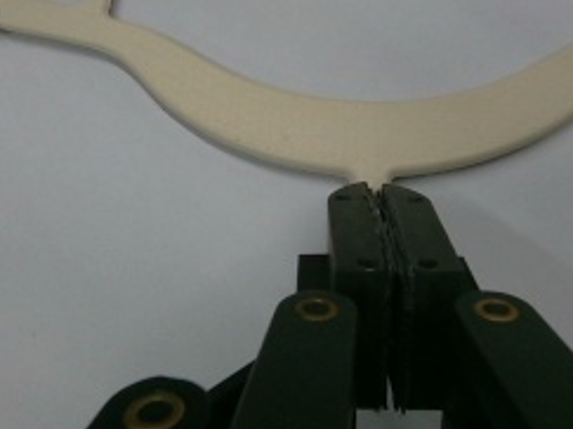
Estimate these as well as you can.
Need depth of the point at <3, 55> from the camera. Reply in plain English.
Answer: The camera is 0.141 m from the point at <3, 55>.
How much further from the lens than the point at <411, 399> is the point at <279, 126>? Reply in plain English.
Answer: by 0.047 m
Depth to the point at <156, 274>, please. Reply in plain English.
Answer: About 0.115 m from the camera.
